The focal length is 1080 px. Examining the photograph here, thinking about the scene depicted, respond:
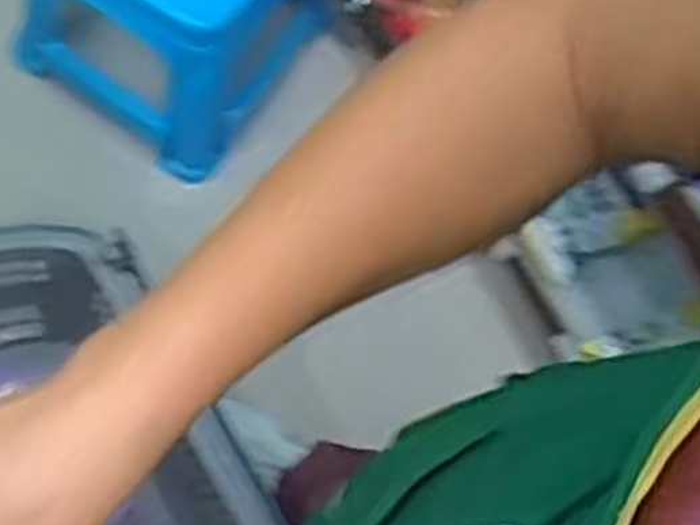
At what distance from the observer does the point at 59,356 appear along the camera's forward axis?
1.273 m

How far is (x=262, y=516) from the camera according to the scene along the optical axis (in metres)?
0.948

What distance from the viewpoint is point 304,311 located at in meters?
0.357

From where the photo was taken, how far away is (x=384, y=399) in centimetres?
135.1

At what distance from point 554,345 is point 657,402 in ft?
3.093

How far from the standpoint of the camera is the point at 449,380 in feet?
4.456

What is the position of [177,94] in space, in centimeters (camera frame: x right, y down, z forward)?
(-21.5, -20.8, 131.7)

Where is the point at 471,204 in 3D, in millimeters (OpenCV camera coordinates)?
(37, -19, 368)

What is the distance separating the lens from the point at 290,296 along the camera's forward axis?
1.158 ft

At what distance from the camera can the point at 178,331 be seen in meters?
0.343

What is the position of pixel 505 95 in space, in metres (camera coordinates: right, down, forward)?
(0.045, -0.052, 0.352)

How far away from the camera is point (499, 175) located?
367mm

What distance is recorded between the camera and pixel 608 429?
42.9 cm
